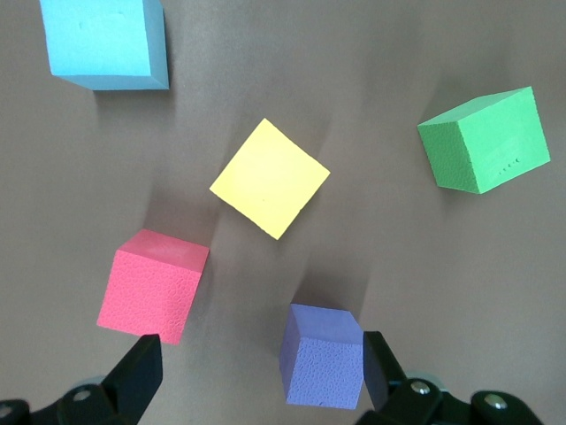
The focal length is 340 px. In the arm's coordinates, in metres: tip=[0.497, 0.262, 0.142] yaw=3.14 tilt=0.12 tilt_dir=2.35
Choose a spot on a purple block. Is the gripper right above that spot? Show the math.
Purple block: pixel (321, 358)
Going straight down, the gripper lands at: (257, 247)
Offset right in the picture ≈ 0.047 m
Offset up in the picture ≈ -0.075 m
Picture right, in the arm's axes = (cos(yaw), sin(yaw)) = (cos(3.14), sin(3.14)) = (-1.000, 0.002)
Picture up, in the arm's axes = (-sin(yaw), cos(yaw)) = (-0.002, -1.000)
Move = offset right · picture right + offset up · picture up = 0.047 · (-1.000, 0.002) + (-0.075) · (-0.002, -1.000) = (-0.047, 0.075) m
New position = tip + move = (0.497, 0.262) + (-0.047, 0.075) = (0.450, 0.337) m
Length of the move = √((-0.047)² + 0.075²) = 0.089 m
Lined up (within 0.02 m)? 0.089 ≥ 0.02, so no
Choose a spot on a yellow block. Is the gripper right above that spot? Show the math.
Yellow block: pixel (271, 177)
Going straight down, the gripper lands at: (257, 247)
Offset right in the picture ≈ 0.011 m
Offset up in the picture ≈ 0.068 m
Picture right, in the arm's axes = (cos(yaw), sin(yaw)) = (cos(3.14), sin(3.14)) = (-1.000, 0.002)
Picture up, in the arm's axes = (-sin(yaw), cos(yaw)) = (-0.002, -1.000)
Move = offset right · picture right + offset up · picture up = 0.011 · (-1.000, 0.002) + 0.068 · (-0.002, -1.000) = (-0.011, -0.068) m
New position = tip + move = (0.497, 0.262) + (-0.011, -0.068) = (0.486, 0.194) m
Length of the move = √((-0.011)² + (-0.068)²) = 0.069 m
Lined up (within 0.02 m)? 0.069 ≥ 0.02, so no
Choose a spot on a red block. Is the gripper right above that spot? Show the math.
Red block: pixel (156, 274)
Going straight down, the gripper lands at: (257, 247)
Offset right in the picture ≈ -0.072 m
Offset up in the picture ≈ 0.002 m
Picture right, in the arm's axes = (cos(yaw), sin(yaw)) = (cos(3.14), sin(3.14)) = (-1.000, 0.002)
Picture up, in the arm's axes = (-sin(yaw), cos(yaw)) = (-0.002, -1.000)
Move = offset right · picture right + offset up · picture up = -0.072 · (-1.000, 0.002) + 0.002 · (-0.002, -1.000) = (0.072, -0.002) m
New position = tip + move = (0.497, 0.262) + (0.072, -0.002) = (0.569, 0.260) m
Length of the move = √(0.072² + (-0.002)²) = 0.072 m
Lined up (within 0.02 m)? 0.072 ≥ 0.02, so no
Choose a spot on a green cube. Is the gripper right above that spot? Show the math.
Green cube: pixel (482, 143)
Going straight down, the gripper lands at: (257, 247)
Offset right in the picture ≈ 0.167 m
Offset up in the picture ≈ 0.089 m
Picture right, in the arm's axes = (cos(yaw), sin(yaw)) = (cos(3.14), sin(3.14)) = (-1.000, 0.002)
Picture up, in the arm's axes = (-sin(yaw), cos(yaw)) = (-0.002, -1.000)
Move = offset right · picture right + offset up · picture up = 0.167 · (-1.000, 0.002) + 0.089 · (-0.002, -1.000) = (-0.167, -0.089) m
New position = tip + move = (0.497, 0.262) + (-0.167, -0.089) = (0.330, 0.173) m
Length of the move = √((-0.167)² + (-0.089)²) = 0.189 m
Lined up (within 0.02 m)? 0.189 ≥ 0.02, so no
